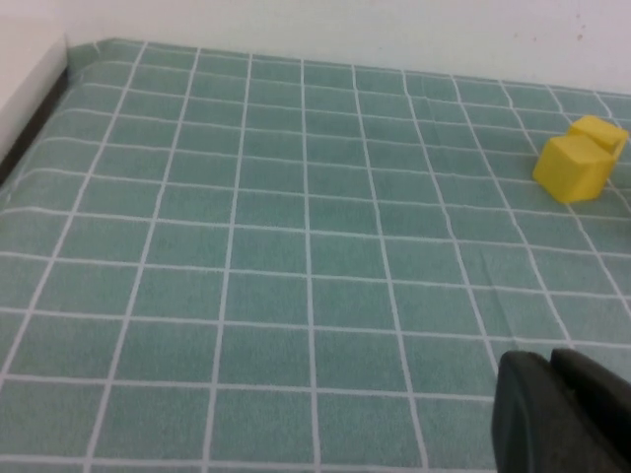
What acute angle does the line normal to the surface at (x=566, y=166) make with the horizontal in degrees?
3

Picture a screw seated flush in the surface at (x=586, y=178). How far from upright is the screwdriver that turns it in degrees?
89

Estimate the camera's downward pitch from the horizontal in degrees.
40

